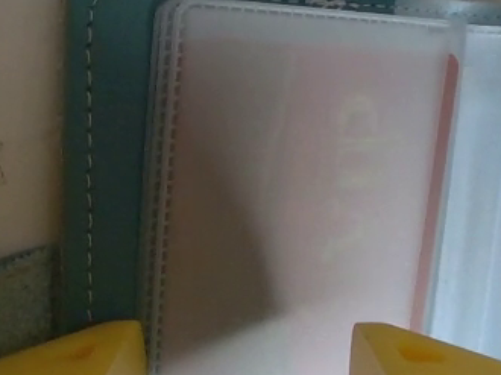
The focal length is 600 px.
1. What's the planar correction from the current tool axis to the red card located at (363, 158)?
right: 2.0 cm, then up: 2.2 cm
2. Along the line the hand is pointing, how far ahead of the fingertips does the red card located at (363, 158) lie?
2.2 cm
